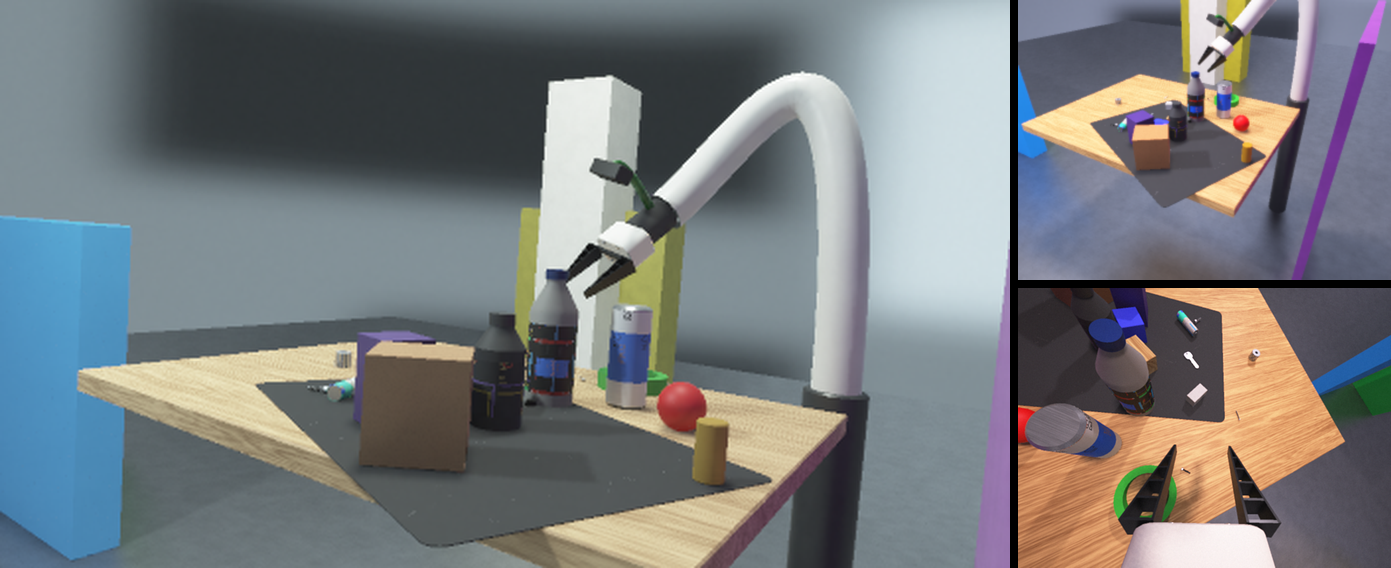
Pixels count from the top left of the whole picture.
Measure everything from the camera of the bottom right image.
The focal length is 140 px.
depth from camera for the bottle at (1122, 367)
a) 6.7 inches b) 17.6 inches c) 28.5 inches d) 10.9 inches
a)
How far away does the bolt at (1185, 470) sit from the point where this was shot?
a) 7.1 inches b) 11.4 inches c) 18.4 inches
b)
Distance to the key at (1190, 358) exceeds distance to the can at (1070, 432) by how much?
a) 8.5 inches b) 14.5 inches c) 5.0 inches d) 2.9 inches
a)
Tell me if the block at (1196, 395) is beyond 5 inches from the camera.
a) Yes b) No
a)
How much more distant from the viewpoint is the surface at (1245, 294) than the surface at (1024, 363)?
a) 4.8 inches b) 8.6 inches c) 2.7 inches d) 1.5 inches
b)
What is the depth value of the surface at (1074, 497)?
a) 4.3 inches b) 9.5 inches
b)
